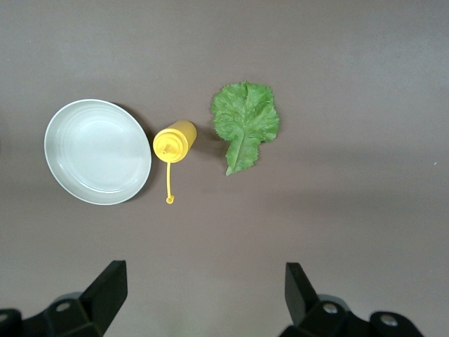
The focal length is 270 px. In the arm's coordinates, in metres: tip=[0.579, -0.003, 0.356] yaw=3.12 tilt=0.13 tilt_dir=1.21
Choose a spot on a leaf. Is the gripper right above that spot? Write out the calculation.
Leaf: at (247, 119)
Going straight down, the gripper lands at: (226, 157)
Error right in the image ≈ 0.038 m
Error up in the image ≈ 0.069 m
Image right, in the arm's axes = (cos(yaw), sin(yaw)) = (cos(3.12), sin(3.12)) = (-1.000, 0.022)
Image up, in the arm's axes = (-sin(yaw), cos(yaw)) = (-0.022, -1.000)
Move = error right * image right + error up * image up = 0.038 * (-1.000, 0.022) + 0.069 * (-0.022, -1.000) = (-0.040, -0.068) m
Goal = tip + move = (0.579, -0.003) + (-0.040, -0.068) = (0.539, -0.071) m
Distance to move = sqrt((-0.040)^2 + (-0.068)^2) = 0.079 m
Lined up (within 0.02 m)? 0.079 >= 0.02, so no
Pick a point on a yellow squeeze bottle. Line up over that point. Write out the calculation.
Yellow squeeze bottle: at (172, 144)
Going straight down, the gripper lands at: (226, 157)
Error right in the image ≈ -0.066 m
Error up in the image ≈ 0.046 m
Image right, in the arm's axes = (cos(yaw), sin(yaw)) = (cos(3.12), sin(3.12)) = (-1.000, 0.022)
Image up, in the arm's axes = (-sin(yaw), cos(yaw)) = (-0.022, -1.000)
Move = error right * image right + error up * image up = -0.066 * (-1.000, 0.022) + 0.046 * (-0.022, -1.000) = (0.065, -0.047) m
Goal = tip + move = (0.579, -0.003) + (0.065, -0.047) = (0.644, -0.050) m
Distance to move = sqrt(0.065^2 + (-0.047)^2) = 0.080 m
Already lined up (within 0.02 m)? 0.080 >= 0.02, so no
